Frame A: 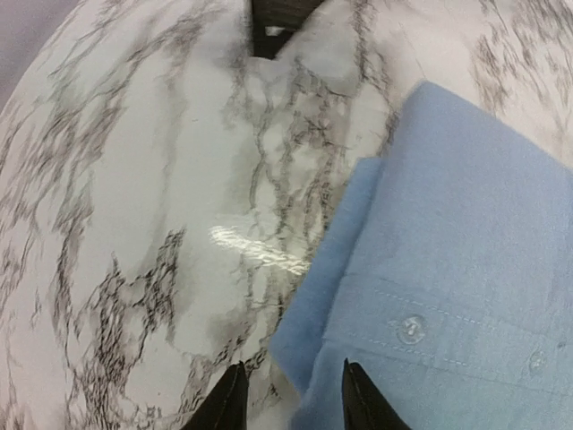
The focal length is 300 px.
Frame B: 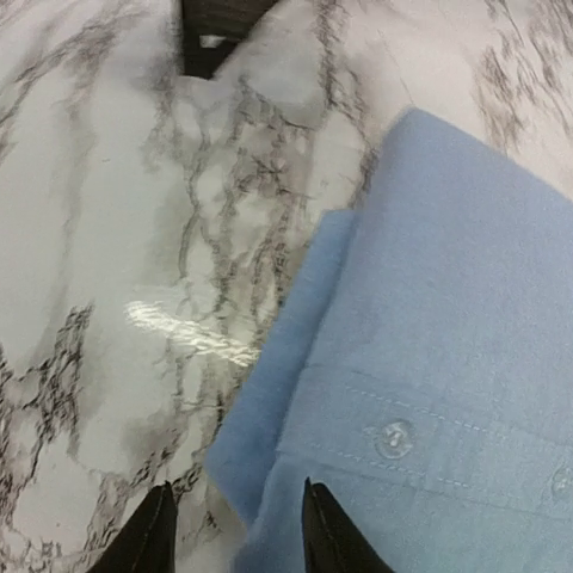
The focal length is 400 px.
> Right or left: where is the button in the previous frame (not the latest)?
right
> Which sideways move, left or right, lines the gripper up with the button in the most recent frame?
right
